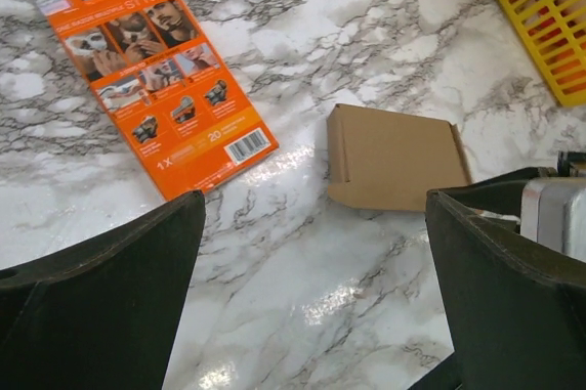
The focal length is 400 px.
In which direction, left or right, would the orange printed razor box at (124, 26) travel across the frame if it were taken away from the middle? -> Left.
Panning which way, left or right, would bring the partly brown cardboard box at (390, 157) through the centre of the view before it exits? -> Right.
